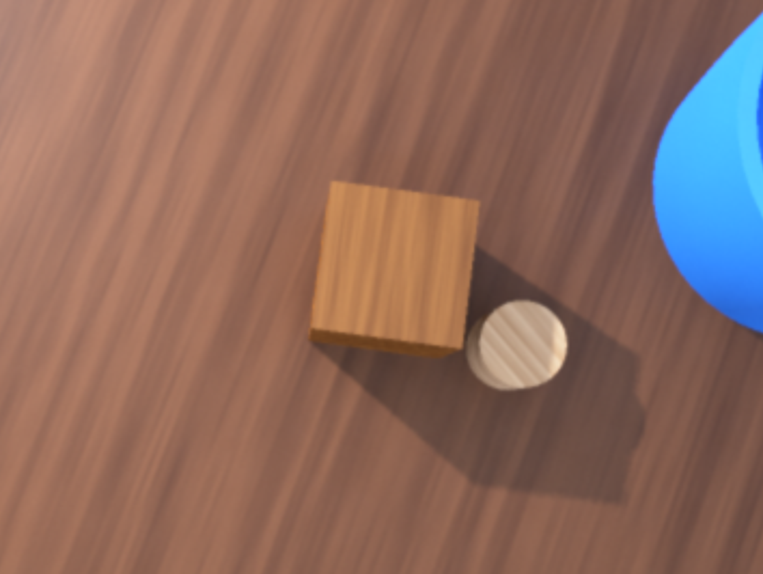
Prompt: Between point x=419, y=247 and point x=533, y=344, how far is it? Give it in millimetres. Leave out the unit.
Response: 50

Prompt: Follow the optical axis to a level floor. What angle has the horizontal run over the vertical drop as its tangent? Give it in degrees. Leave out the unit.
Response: 10

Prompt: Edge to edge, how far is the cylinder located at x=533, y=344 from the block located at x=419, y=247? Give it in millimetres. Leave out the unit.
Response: 8

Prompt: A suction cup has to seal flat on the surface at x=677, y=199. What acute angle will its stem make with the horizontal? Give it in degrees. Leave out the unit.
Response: 5

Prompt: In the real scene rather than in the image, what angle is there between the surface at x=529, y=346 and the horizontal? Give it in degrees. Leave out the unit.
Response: 0

